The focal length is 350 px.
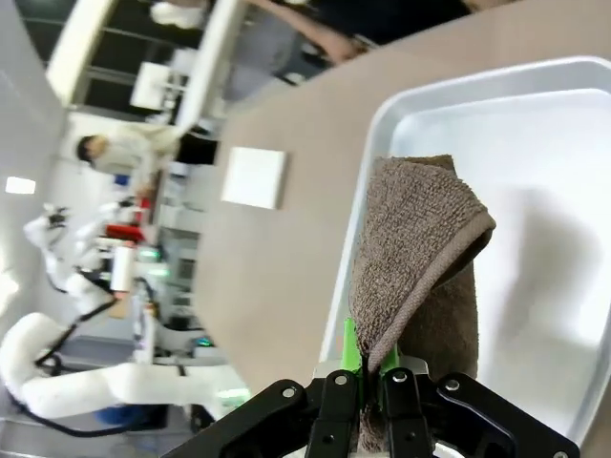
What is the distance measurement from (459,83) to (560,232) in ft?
0.553

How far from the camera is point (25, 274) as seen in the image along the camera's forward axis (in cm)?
382.0

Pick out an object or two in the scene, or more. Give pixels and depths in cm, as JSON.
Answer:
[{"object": "tray", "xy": [534, 239], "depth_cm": 22.8}, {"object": "cloth", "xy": [410, 247], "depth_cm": 11.6}]

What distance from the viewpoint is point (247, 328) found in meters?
0.650

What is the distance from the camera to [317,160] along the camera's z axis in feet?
1.724

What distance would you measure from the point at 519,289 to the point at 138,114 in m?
6.276

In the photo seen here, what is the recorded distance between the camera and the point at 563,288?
201 millimetres

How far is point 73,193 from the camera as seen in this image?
15.832 ft

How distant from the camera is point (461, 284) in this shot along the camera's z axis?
0.140 meters

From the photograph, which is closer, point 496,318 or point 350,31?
point 496,318

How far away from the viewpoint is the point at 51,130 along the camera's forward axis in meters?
4.093

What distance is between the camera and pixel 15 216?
128.26 inches

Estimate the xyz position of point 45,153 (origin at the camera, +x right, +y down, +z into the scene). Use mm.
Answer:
(-3762, -1272, 4076)

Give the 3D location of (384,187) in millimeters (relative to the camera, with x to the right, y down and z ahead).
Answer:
(33, -20, 132)

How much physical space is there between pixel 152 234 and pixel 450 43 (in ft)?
7.285

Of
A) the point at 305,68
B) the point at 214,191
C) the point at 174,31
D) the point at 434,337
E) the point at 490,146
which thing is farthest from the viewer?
the point at 174,31

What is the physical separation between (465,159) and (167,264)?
86.08 inches

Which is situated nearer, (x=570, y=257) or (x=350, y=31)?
(x=570, y=257)
